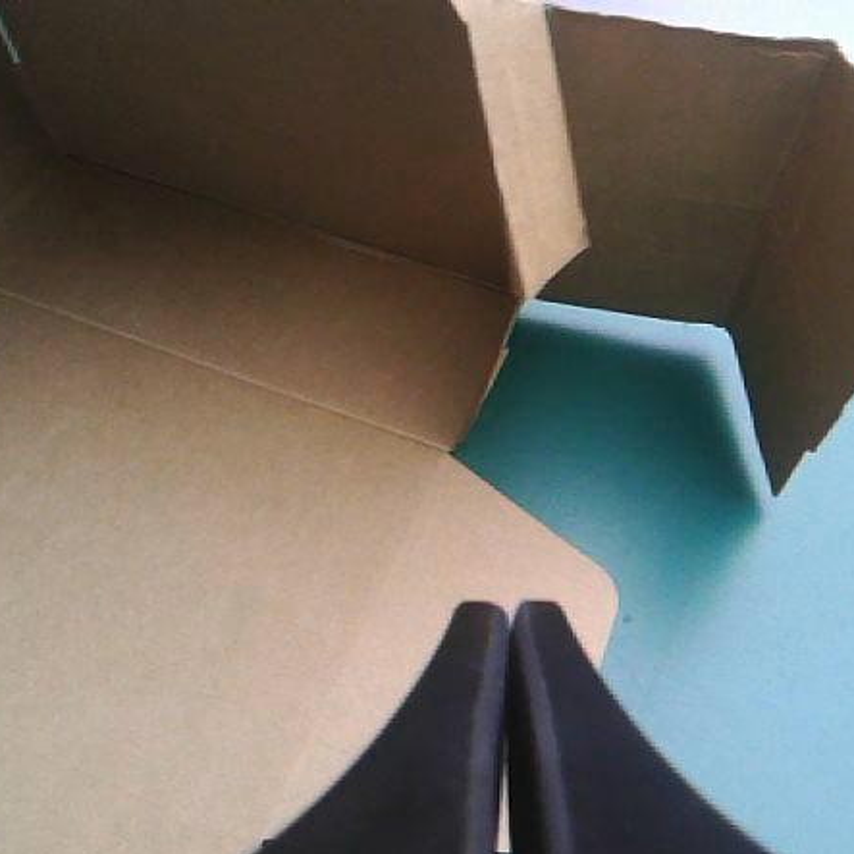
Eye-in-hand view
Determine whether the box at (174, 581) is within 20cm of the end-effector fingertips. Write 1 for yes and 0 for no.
0

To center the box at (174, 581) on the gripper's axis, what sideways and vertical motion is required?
left by 13.7cm / down by 13.2cm

